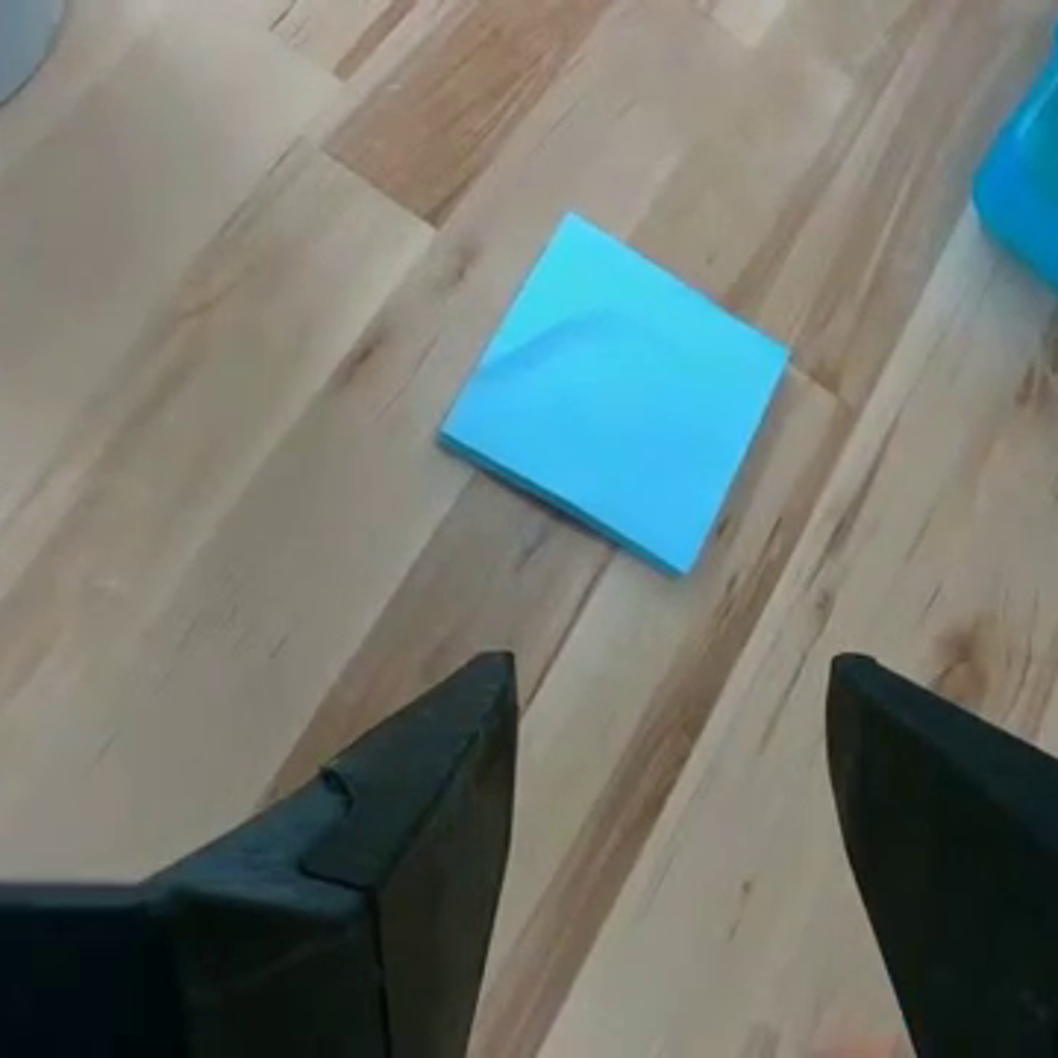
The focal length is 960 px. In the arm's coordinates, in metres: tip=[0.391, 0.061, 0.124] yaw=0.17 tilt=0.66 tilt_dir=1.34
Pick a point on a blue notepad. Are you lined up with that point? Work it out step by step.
Blue notepad: pixel (618, 383)
Spot straight below the gripper: (483, 745)
Gap right in the image ≈ 0.032 m
Gap up in the image ≈ 0.098 m
Image right, in the arm's axes = (cos(yaw), sin(yaw)) = (cos(0.17), sin(0.17)) = (0.986, 0.169)
Image up, in the arm's axes = (-sin(yaw), cos(yaw)) = (-0.169, 0.986)
Move = gap right · image right + gap up · image up = 0.032 · (0.986, 0.169) + 0.098 · (-0.169, 0.986) = (0.015, 0.102) m
Goal = tip + move = (0.391, 0.061) + (0.015, 0.102) = (0.406, 0.163) m
Distance to move = √(0.015² + 0.102²) = 0.103 m
Lined up (within 0.02 m)? 0.103 ≥ 0.02, so no
